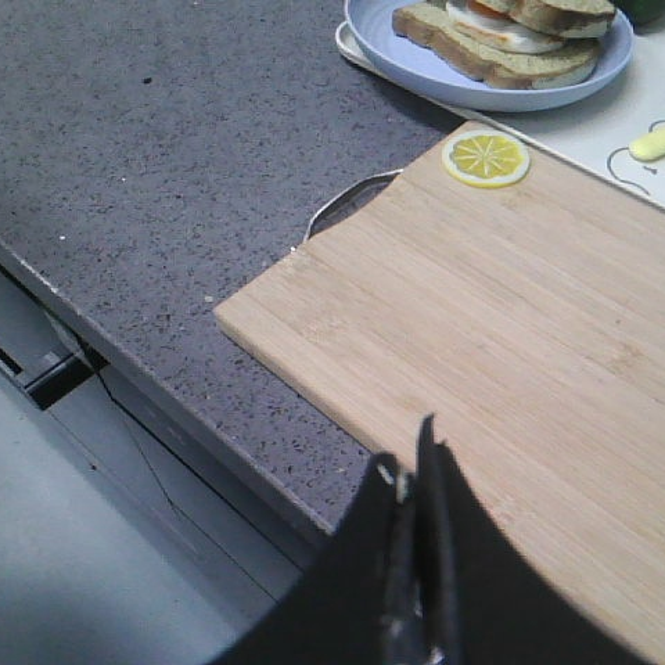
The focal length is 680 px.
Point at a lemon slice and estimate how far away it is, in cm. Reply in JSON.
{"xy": [485, 158], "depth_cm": 45.2}
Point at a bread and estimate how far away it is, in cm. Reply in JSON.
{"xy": [535, 75], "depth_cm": 49.2}
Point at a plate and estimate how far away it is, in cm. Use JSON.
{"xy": [439, 86], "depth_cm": 47.3}
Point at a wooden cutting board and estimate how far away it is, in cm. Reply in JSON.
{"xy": [633, 387], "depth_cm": 34.6}
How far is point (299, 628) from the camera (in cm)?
6.7
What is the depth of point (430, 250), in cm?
40.3
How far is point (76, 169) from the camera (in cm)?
46.3
